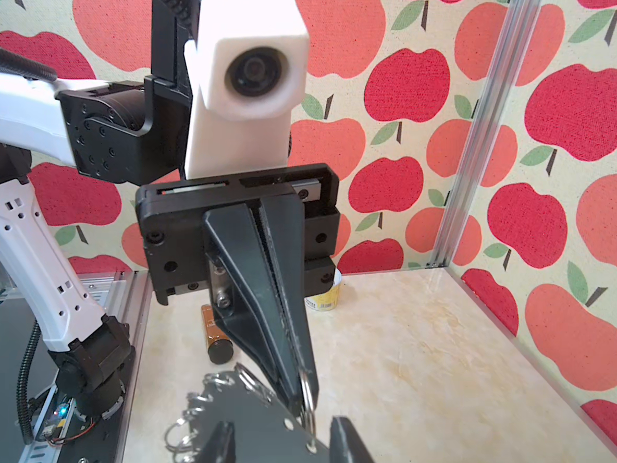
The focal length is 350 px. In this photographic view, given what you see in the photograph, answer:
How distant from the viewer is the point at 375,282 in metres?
0.83

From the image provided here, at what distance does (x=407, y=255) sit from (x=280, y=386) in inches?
34.37

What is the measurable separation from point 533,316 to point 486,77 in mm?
466

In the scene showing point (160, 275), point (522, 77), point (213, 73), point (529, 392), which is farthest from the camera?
point (522, 77)

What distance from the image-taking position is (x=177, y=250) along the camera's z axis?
0.16 metres

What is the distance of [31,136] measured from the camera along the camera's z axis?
0.26 m

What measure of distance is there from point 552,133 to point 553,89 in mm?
72

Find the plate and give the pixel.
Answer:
(263, 429)

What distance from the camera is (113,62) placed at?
0.58 metres

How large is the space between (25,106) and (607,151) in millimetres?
766

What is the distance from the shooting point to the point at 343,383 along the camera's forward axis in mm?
595

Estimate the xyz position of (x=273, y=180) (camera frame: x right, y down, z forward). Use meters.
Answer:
(-0.019, -0.024, 0.178)

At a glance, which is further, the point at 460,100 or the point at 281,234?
the point at 460,100

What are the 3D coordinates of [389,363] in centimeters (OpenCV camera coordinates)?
(14.2, 22.3, 64.4)

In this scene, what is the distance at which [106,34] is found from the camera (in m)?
0.56

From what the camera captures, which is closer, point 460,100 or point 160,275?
point 160,275

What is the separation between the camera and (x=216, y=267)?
15.3 cm

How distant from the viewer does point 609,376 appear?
598 mm
